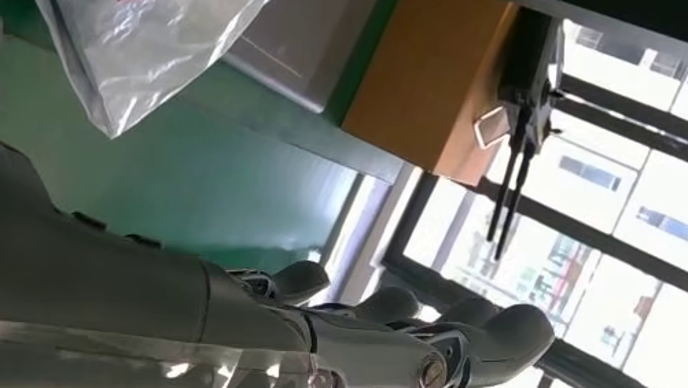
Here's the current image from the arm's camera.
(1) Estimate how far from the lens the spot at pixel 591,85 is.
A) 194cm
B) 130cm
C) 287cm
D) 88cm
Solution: C
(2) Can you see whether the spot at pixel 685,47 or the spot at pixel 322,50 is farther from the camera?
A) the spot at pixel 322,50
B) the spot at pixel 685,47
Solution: A
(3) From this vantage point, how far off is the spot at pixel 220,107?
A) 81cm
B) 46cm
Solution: B
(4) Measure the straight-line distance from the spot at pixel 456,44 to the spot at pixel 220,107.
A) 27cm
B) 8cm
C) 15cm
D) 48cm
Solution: A
